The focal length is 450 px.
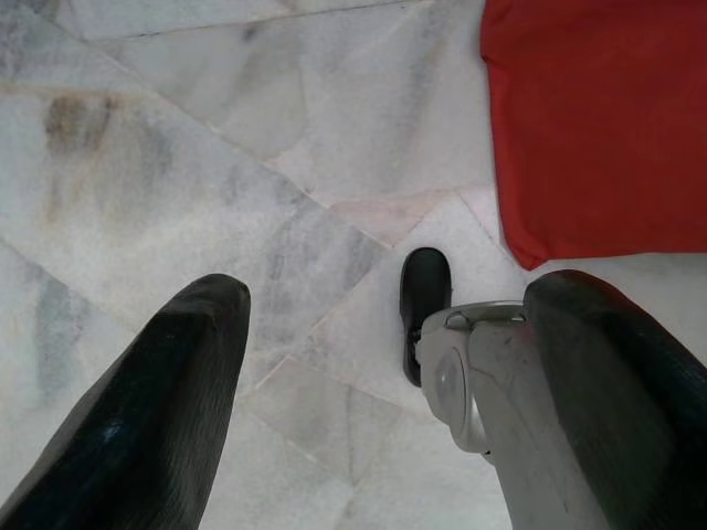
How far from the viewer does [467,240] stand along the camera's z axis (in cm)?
62.4

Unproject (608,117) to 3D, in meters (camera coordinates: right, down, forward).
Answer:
(0.259, -0.151, 0.448)

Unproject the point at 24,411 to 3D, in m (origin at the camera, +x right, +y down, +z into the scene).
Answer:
(-0.501, 0.222, 0.679)

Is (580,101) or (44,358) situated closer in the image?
(580,101)

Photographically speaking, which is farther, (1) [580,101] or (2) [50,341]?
(2) [50,341]

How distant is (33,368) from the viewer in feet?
2.210

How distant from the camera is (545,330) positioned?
0.306 ft

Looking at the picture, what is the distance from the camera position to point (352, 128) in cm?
62.8

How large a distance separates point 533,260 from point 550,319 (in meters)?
0.550

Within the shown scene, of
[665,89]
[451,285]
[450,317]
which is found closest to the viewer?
[450,317]

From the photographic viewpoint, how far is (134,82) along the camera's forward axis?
0.645 meters

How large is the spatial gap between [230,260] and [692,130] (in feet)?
1.800

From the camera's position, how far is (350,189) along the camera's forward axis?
0.629 metres

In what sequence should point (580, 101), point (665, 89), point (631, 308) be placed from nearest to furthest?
point (631, 308)
point (665, 89)
point (580, 101)

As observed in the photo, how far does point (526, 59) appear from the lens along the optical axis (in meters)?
0.529

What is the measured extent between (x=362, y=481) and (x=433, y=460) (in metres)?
0.107

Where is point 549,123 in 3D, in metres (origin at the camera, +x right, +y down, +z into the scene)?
(0.228, -0.166, 0.514)

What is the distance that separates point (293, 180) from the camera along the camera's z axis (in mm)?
632

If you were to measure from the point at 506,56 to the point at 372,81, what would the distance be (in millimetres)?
179

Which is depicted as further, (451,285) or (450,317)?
(451,285)

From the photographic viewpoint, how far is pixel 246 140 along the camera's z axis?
0.634 meters

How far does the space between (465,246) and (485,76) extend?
0.778 feet

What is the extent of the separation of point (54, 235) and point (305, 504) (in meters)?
0.545
